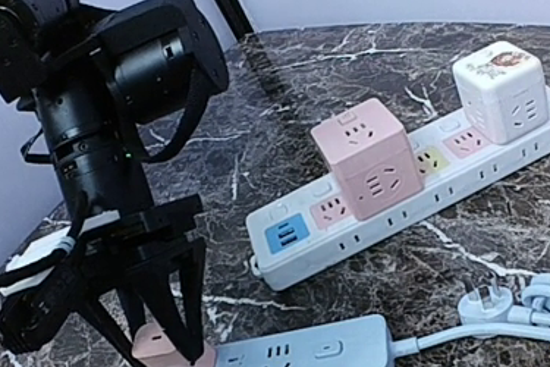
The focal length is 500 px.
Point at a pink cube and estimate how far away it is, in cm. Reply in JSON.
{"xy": [364, 144], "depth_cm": 34.2}
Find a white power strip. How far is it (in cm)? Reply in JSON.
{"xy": [338, 358], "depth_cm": 30.9}
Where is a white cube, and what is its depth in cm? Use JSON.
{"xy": [500, 80], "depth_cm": 33.1}
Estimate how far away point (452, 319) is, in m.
0.325
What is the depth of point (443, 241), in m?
0.374
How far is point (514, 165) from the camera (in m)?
0.380
